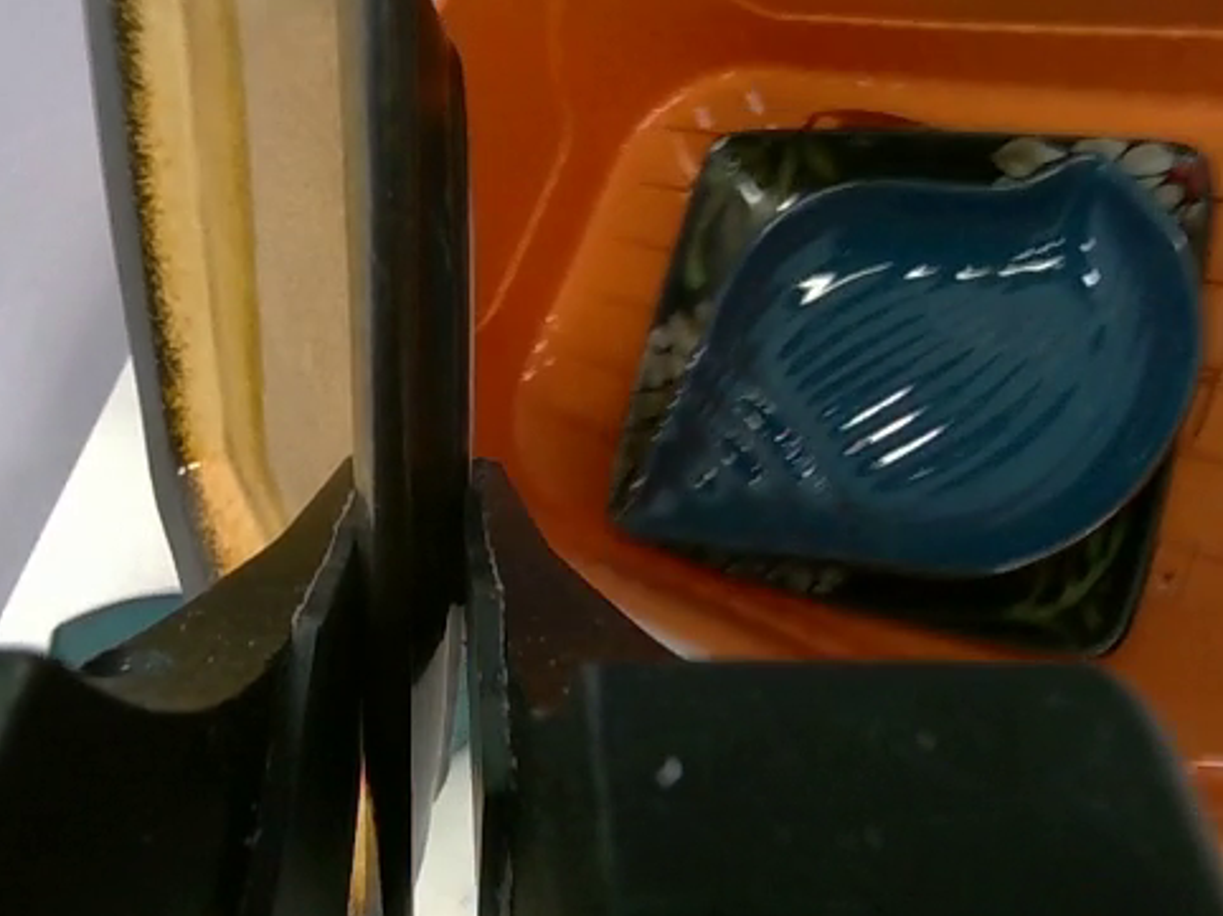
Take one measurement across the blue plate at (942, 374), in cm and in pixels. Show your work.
Physical span: about 14.4 cm
Edge pixels: (893, 570), (939, 187)
Span in pixels = sqrt((939 - 893)^2 + (570 - 187)^2) = 386 px
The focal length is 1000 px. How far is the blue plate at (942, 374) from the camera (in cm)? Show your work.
Distance from the camera = focal length * physical span / span in pixels = 1000 * 14.4 / 386 = 37.3 cm
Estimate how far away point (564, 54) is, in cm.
46.0
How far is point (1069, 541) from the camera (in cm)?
31.7
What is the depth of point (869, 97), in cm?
44.9
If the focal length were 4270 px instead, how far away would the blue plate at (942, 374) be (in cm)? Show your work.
Distance from the camera = focal length * physical span / span in pixels = 4270 * 14.4 / 386 = 159.3 cm
